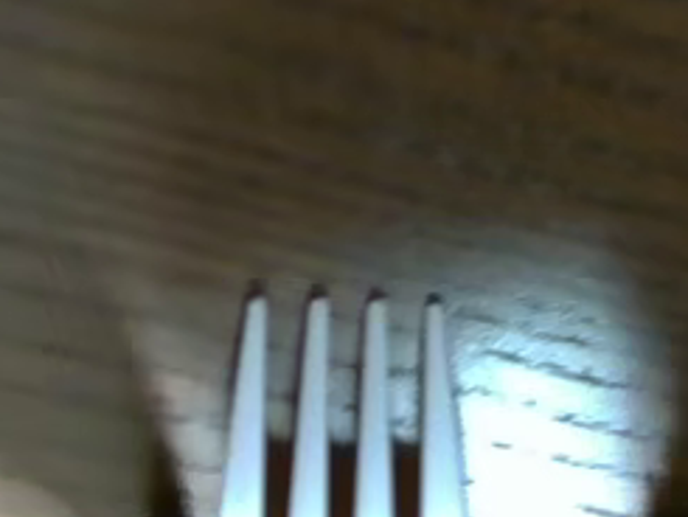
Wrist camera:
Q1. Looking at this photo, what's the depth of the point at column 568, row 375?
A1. 8.4 cm

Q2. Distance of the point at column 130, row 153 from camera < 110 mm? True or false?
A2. True

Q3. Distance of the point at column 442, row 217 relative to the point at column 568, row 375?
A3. 2.0 cm

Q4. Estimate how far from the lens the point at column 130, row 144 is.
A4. 7.6 cm

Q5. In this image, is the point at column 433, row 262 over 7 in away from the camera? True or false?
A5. False

